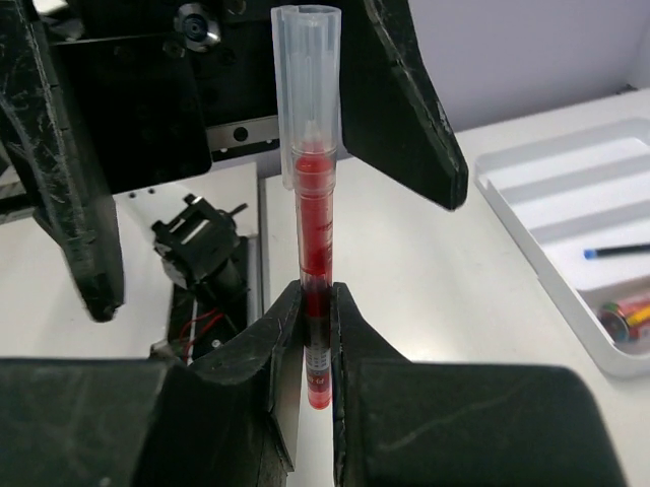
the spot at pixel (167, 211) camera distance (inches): 17
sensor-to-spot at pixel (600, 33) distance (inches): 26
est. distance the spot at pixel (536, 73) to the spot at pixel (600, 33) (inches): 4
